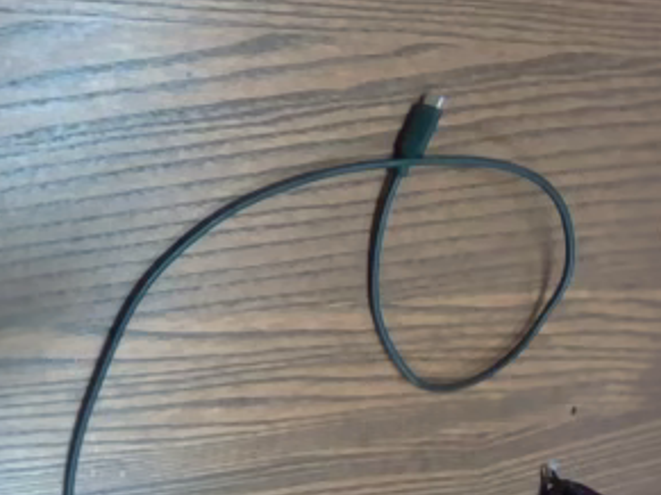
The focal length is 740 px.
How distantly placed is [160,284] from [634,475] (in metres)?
0.31

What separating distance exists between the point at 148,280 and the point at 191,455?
82 millimetres

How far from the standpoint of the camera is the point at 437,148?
1.190 feet

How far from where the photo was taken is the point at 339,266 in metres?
0.34

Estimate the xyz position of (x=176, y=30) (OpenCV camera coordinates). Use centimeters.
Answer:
(-6.2, -8.8, 29.2)

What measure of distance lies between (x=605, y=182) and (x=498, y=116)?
0.257ft

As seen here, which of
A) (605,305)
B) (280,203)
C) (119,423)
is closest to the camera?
(119,423)

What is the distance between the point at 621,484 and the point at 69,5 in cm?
39.3

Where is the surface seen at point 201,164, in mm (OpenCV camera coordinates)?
(-54, -35, 305)

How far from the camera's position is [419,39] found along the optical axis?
350 mm

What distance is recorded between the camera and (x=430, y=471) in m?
0.39

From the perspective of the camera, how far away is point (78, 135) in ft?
0.91

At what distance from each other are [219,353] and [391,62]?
0.15 m

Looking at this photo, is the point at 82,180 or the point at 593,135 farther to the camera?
the point at 593,135

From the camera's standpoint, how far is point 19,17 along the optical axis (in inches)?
10.30

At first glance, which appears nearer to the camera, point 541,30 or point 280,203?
point 280,203

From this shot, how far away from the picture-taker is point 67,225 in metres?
0.28

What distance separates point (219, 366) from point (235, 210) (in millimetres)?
69

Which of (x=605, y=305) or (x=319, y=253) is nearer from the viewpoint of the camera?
(x=319, y=253)

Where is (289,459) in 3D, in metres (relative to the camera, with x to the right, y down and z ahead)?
(-0.020, 0.099, 0.346)

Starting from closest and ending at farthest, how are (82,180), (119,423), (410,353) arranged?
(82,180)
(119,423)
(410,353)

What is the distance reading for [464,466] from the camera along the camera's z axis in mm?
398

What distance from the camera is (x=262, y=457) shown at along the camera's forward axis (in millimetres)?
339
